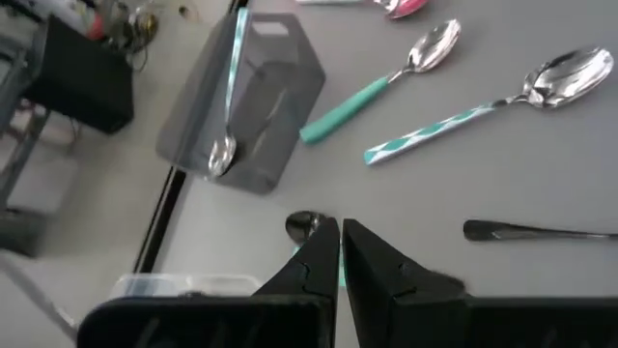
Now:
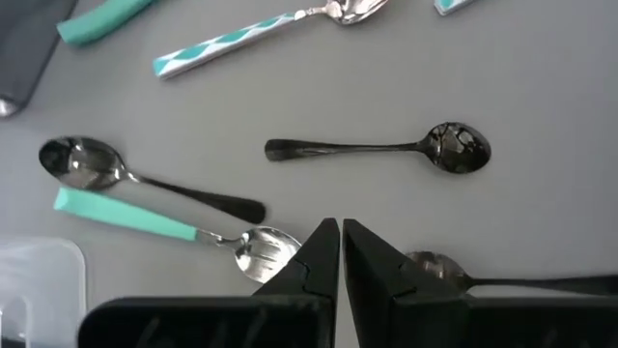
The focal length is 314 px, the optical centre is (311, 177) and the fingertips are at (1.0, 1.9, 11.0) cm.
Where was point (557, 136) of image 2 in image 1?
out of view
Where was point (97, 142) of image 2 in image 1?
[324, 216]
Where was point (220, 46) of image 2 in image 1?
[420, 138]
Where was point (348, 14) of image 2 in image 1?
[552, 99]
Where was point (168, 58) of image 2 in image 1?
[376, 149]
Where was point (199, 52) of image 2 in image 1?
[402, 144]
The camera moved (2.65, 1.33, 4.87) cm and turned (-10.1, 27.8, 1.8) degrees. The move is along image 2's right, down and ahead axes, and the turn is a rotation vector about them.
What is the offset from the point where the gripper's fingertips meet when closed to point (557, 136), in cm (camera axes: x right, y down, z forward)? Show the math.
Match in image 1: out of view, so can't triangulate
Depth by eye ~ 23.6 cm
Right of the camera ~ 18.8 cm
Down from the camera ~ -3.1 cm
From the fingertips = (right, down, depth) - fingertips = (18.8, -3.1, 23.6) - (1.0, 1.9, 11.0) = (17.8, -5.0, 12.6) cm
Would the fingertips close on that exact spot? no
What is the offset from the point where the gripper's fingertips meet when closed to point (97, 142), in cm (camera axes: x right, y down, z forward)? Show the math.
Match in image 1: (324, 216)
Lens distortion: small
With the camera's turn undone = (324, 216) rotated by (10.1, -27.8, -1.8) degrees = (162, 163)
Shift in x = 162 - 97 = 65 px
Pixels from centre = 162 - 311 = -149 px
Depth = (focal length * move right - pixels from centre * move ahead) / shift = (314 * 2.65 - (-149) * 4.87) / 65 = (832.1 - (-725.63)) / 65 = 1557.73 / 65 = 24.0 cm
Right of the camera ~ -16.6 cm
Down from the camera ~ -2.7 cm
From the fingertips = (right, down, depth) - fingertips = (-16.6, -2.7, 24.0) - (1.0, 1.9, 11.0) = (-17.6, -4.6, 13.0) cm
Would the fingertips close on that exact spot? no
